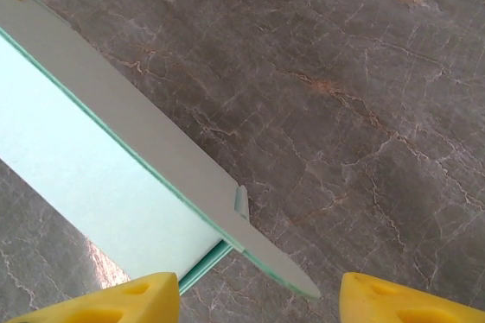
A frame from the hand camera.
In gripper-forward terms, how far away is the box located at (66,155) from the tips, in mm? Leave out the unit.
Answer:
31
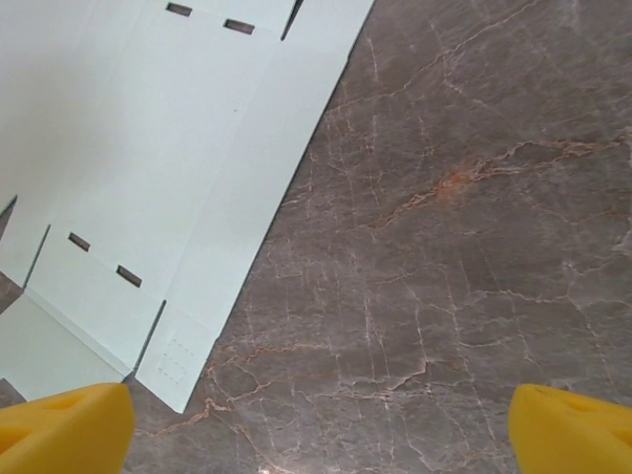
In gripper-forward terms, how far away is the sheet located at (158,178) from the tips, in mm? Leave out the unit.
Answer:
150
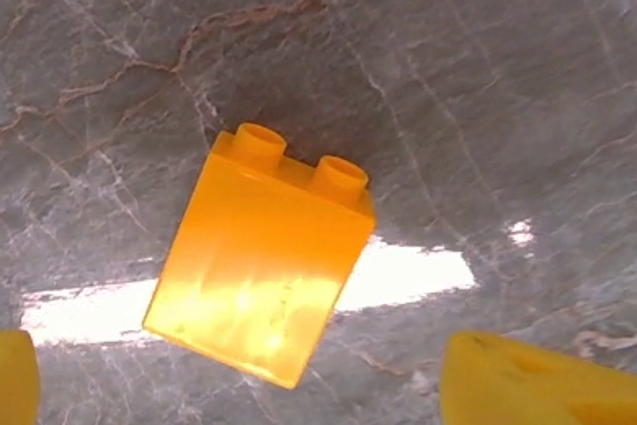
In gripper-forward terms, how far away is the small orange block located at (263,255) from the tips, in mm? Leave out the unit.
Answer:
23
